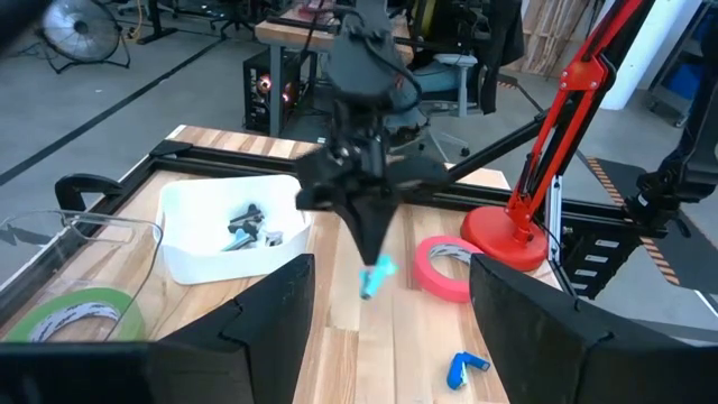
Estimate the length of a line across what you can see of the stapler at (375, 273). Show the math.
Real size ≈ 5.5 cm
Opposite edges: (360, 292), (389, 257)
Apparent size = sqrt((389 - 360)^2 + (292 - 257)^2) = 45 px
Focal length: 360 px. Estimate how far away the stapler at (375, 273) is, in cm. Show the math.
Depth = focal length * real size / apparent size = 360 * 5.5 / 45 = 44.0 cm
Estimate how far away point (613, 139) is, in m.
3.46
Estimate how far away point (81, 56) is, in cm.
316.9
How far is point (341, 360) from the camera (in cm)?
42.4
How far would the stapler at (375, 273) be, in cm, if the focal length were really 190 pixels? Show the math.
Depth = focal length * real size / apparent size = 190 * 5.5 / 45 = 23.2 cm
